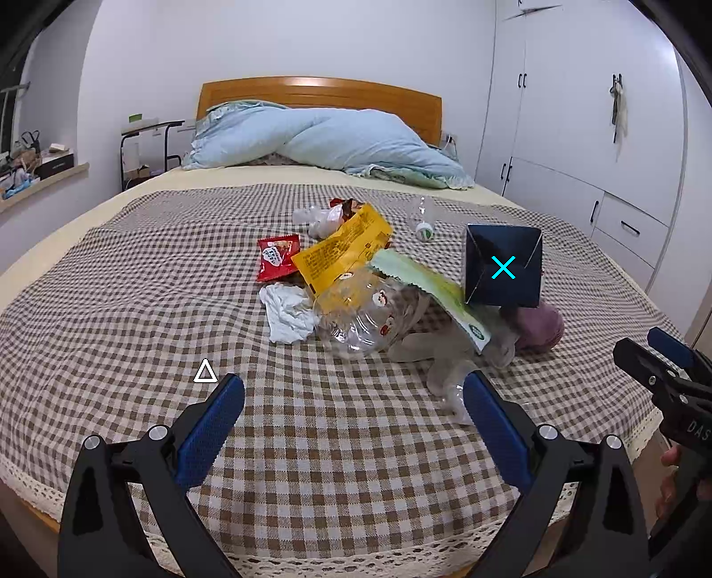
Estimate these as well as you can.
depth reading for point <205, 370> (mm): 178
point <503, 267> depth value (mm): 178
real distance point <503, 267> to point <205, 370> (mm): 231
